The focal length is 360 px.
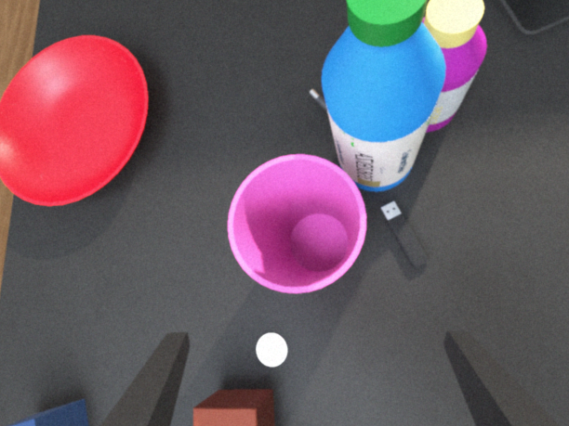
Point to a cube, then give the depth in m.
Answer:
(235, 412), 0.245 m

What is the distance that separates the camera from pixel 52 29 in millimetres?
420

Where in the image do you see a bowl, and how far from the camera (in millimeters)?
(70, 121), 382 millimeters

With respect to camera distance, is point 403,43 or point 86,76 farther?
point 86,76

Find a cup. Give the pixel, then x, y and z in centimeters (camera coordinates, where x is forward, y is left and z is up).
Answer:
(297, 224), at (30.5, -1.1, -1.0)

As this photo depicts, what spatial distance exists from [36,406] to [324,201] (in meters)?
0.32

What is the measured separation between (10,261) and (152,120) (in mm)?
206

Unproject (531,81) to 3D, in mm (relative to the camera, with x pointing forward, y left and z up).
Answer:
(288, -201, 107)

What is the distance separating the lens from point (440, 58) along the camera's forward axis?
0.560 ft

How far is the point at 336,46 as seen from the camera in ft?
0.57

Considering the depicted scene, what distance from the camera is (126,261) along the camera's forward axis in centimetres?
33.9

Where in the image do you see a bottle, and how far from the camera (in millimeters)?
[382, 84], 159 millimeters

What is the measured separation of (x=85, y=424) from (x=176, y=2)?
42.3cm

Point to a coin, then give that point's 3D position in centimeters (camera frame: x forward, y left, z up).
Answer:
(271, 349), at (29.2, 1.0, -11.1)

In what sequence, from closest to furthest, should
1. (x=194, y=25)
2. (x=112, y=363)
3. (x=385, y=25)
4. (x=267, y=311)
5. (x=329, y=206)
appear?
(x=385, y=25) → (x=329, y=206) → (x=267, y=311) → (x=112, y=363) → (x=194, y=25)

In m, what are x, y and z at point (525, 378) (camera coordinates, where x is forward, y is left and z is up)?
(0.251, -0.170, -0.117)

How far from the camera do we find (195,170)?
34.1cm

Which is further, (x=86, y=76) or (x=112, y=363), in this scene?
(x=86, y=76)

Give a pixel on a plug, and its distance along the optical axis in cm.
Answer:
(319,100), 31.8 cm

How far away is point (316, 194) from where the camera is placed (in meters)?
0.26

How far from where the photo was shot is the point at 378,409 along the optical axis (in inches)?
10.54

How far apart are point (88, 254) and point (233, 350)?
0.17m

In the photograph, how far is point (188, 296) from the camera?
0.32 metres
